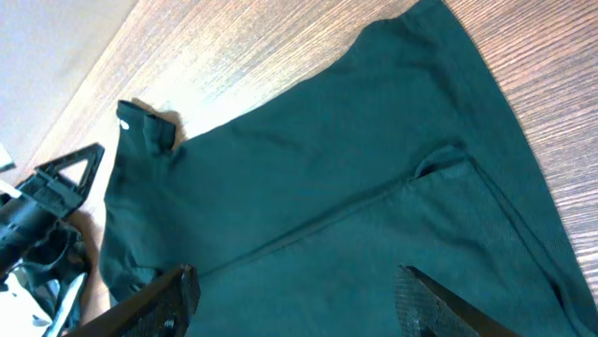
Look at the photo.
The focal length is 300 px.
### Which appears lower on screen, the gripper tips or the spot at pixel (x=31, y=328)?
the spot at pixel (x=31, y=328)

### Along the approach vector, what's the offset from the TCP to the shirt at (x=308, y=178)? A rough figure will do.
8 inches

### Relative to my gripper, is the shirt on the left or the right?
right

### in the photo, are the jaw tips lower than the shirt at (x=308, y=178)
yes

